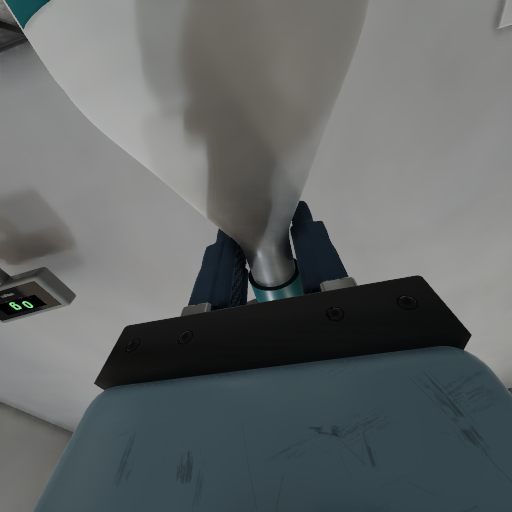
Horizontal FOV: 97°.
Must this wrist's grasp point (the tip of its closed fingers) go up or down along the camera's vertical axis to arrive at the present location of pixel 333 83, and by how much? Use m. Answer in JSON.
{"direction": "up", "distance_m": 0.035}

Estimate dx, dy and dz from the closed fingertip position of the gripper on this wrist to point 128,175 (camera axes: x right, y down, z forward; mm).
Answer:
(-271, -148, 313)

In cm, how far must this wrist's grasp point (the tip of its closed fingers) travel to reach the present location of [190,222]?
42.5

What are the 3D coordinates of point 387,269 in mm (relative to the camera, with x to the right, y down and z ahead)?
(406, 42, 693)

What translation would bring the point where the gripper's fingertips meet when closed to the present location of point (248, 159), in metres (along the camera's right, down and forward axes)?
(-0.010, -0.016, -0.071)

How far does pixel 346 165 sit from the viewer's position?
0.495m

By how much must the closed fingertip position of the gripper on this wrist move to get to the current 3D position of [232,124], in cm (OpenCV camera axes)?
(-1.5, -2.3, -8.1)

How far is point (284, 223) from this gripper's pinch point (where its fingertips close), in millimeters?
49

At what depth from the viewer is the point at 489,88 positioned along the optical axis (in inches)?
17.13

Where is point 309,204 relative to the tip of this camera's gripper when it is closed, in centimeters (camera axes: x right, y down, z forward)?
(12.2, -10.5, 38.9)

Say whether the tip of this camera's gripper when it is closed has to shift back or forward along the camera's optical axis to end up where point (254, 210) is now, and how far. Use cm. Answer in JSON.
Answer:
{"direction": "back", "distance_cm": 5.8}

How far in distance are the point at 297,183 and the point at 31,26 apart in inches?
3.51

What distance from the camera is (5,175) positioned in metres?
0.444

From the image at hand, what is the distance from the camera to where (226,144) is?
0.077 m

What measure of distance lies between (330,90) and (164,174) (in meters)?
0.066

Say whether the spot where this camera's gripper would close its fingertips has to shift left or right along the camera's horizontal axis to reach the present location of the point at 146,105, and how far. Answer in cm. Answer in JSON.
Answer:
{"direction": "left", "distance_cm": 4.0}

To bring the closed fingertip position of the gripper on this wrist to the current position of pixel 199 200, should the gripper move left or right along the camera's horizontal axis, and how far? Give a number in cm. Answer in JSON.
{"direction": "left", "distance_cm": 3.1}

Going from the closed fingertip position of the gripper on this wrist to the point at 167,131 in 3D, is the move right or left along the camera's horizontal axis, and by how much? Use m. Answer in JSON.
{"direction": "left", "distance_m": 0.036}

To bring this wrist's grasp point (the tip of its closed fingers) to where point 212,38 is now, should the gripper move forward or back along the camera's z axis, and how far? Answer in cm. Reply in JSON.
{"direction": "back", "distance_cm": 9.6}

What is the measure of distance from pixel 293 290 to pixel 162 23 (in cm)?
11.9
